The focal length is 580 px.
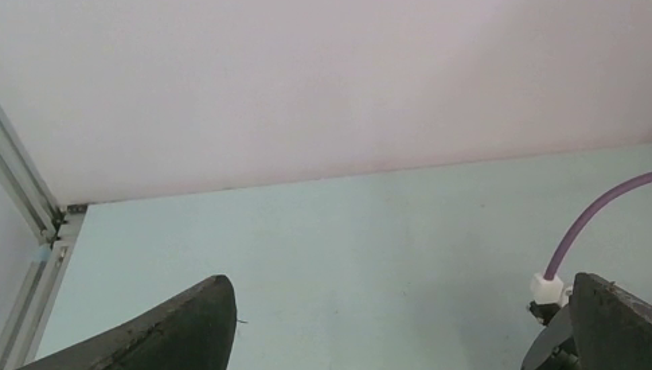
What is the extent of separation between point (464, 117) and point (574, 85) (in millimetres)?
146

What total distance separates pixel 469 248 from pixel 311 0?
1.064ft

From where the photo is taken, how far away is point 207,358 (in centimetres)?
13.0

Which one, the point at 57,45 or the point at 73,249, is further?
the point at 73,249

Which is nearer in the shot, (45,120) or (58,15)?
(58,15)

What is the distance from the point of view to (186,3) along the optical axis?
0.635 m

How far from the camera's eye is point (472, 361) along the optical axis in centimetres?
54.6

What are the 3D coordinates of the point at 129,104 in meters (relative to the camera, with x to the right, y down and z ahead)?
(-0.224, -0.092, 0.714)

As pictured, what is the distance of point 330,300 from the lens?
62.4 centimetres

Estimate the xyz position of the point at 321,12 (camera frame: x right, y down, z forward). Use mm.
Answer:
(-2, -185, 642)

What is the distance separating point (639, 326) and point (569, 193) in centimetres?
65.8

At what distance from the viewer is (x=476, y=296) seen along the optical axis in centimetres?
60.2

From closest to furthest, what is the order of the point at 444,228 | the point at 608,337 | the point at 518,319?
the point at 608,337
the point at 518,319
the point at 444,228

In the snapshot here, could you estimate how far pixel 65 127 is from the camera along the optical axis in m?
0.734

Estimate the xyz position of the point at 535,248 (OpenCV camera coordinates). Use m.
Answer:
(0.244, 0.073, 0.642)

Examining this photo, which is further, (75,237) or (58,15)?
(75,237)

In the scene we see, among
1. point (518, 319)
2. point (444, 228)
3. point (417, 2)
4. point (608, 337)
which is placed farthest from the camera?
point (444, 228)

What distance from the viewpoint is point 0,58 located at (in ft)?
2.218

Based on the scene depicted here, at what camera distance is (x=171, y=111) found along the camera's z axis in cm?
72.0

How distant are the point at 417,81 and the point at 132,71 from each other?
1.064ft

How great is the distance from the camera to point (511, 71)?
2.272 feet

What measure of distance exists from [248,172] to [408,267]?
10.24 inches

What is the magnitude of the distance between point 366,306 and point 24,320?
39.3cm
